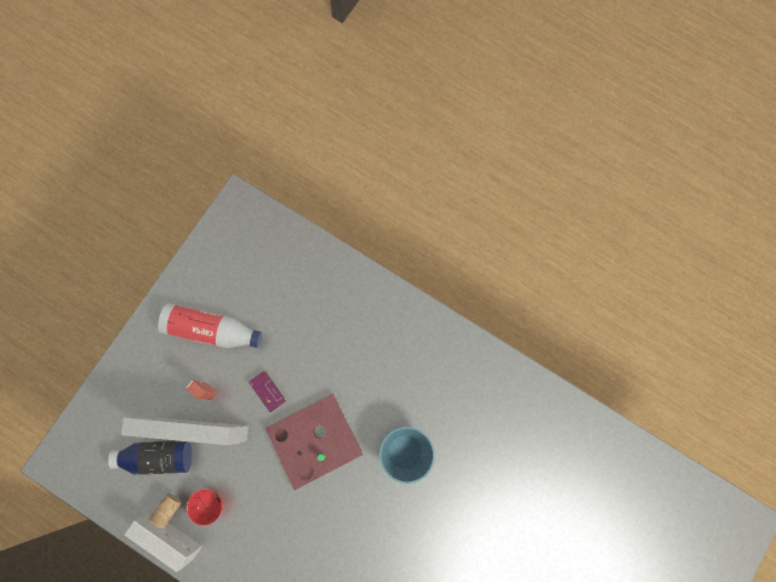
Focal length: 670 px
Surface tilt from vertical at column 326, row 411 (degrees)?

90°.

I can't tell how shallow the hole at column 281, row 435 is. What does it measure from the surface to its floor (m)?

0.020 meters.

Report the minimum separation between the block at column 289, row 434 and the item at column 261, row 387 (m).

0.021 meters.

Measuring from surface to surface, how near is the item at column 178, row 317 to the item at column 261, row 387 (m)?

0.040 meters.

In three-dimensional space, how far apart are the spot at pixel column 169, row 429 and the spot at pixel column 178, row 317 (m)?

0.213 meters.

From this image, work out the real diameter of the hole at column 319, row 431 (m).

0.022 meters.

